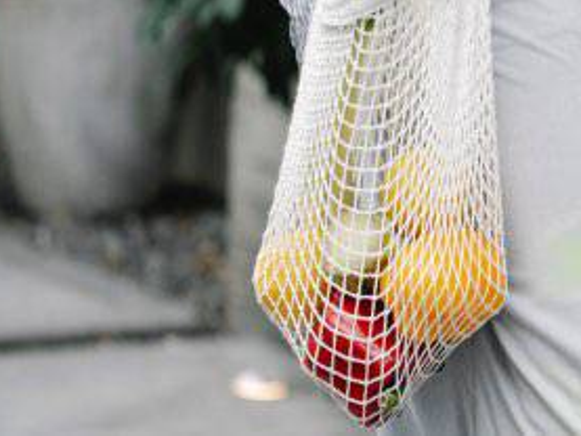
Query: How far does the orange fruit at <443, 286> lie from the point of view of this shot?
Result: 7.7 feet
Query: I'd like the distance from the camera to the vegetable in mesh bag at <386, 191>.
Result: 7.8 feet
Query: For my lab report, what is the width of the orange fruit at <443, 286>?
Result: 0.3 feet
